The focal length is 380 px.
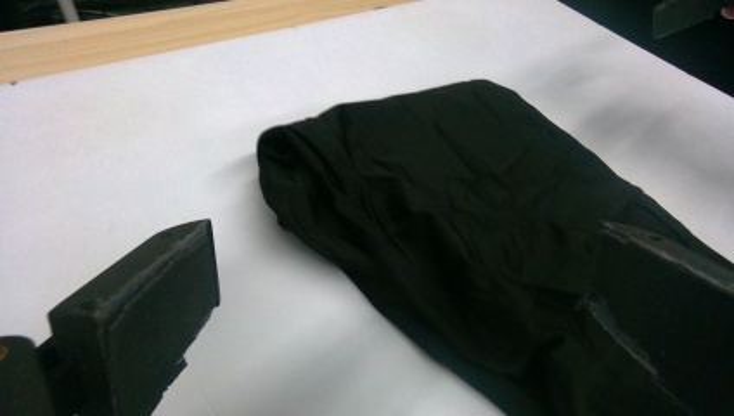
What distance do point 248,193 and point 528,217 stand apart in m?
0.160

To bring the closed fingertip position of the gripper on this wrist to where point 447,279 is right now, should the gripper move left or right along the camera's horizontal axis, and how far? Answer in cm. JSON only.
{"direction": "right", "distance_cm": 2.7}

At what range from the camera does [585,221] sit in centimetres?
22.5

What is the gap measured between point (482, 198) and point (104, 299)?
0.198 metres

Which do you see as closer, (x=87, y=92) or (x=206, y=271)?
(x=206, y=271)

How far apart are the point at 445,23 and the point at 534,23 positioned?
12.6 cm

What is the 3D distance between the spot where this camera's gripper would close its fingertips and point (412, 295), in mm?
67

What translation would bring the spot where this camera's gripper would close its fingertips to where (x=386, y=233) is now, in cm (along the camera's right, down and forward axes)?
(0.0, 0.5, 7.2)

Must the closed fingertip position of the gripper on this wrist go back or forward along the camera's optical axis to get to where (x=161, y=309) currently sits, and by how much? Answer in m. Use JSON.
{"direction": "back", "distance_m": 0.048}

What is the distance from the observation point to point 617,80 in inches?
15.42

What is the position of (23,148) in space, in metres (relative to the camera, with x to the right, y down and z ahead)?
(-0.181, -0.032, 0.196)

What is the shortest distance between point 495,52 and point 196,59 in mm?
279

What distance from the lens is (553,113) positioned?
0.323 metres

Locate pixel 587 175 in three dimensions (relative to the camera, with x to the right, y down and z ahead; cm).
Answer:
(15.0, -2.2, 25.4)

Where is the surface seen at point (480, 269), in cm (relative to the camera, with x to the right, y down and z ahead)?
(4.9, 2.7, 16.4)

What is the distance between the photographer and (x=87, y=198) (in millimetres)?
186

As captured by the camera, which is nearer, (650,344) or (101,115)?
(650,344)

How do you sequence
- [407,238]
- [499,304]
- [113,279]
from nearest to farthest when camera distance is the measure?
[113,279]
[499,304]
[407,238]

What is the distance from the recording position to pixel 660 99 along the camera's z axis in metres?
0.385

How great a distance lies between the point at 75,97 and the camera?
0.225m

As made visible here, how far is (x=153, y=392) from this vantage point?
6.4 centimetres

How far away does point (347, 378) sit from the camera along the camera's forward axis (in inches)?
6.20

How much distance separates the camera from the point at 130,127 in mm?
220

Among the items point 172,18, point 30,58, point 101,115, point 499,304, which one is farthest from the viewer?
point 172,18

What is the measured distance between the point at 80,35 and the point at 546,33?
0.460 m

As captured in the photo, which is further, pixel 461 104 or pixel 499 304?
pixel 461 104

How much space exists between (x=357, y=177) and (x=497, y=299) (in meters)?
0.089
